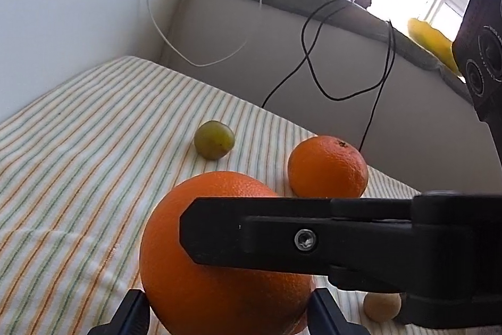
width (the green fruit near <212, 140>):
3.3cm
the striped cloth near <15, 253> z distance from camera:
14.2cm
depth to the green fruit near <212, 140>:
26.6cm
